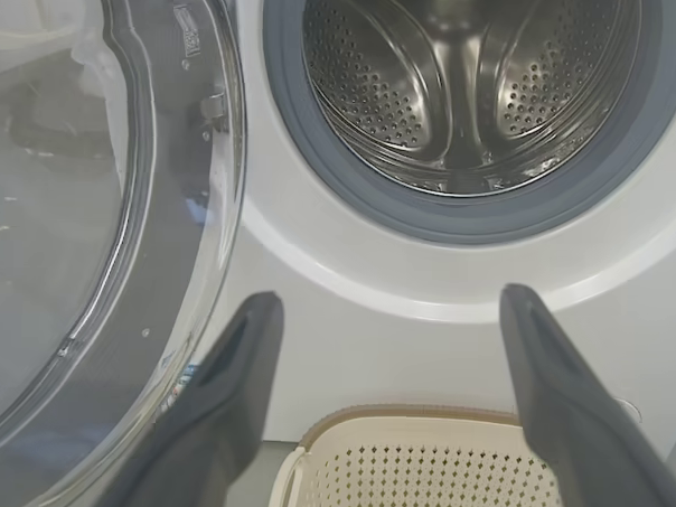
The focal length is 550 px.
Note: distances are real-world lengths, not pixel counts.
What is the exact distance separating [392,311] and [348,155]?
0.503ft

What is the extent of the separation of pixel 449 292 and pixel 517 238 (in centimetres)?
8.2

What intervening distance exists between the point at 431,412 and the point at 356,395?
79mm

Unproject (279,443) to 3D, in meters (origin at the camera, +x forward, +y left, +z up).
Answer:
(0.641, 0.063, -0.209)

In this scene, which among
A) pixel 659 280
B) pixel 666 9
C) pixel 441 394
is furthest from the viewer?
pixel 441 394

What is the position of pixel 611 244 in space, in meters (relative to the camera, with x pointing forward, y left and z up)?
(0.471, -0.241, 0.006)

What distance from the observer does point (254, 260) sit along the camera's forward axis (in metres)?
0.49

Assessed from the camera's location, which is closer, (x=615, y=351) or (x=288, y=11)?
(x=288, y=11)

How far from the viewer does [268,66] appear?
1.343 ft

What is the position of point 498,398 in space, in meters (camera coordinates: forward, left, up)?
(0.564, -0.162, -0.148)

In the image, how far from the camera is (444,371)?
0.55m

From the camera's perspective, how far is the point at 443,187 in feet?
1.58

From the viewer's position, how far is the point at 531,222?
471mm

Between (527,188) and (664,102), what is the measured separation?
5.04 inches

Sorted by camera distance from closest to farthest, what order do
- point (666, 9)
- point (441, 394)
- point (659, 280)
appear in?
point (666, 9) < point (659, 280) < point (441, 394)

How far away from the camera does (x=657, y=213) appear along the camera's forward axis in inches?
17.64

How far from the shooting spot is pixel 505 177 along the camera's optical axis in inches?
18.71

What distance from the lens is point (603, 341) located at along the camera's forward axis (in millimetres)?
512

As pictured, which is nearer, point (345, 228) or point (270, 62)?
point (270, 62)

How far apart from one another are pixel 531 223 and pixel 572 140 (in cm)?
7.9

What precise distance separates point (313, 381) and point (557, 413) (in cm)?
50.5

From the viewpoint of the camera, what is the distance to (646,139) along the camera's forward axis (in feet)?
1.36

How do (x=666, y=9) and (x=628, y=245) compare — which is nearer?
(x=666, y=9)
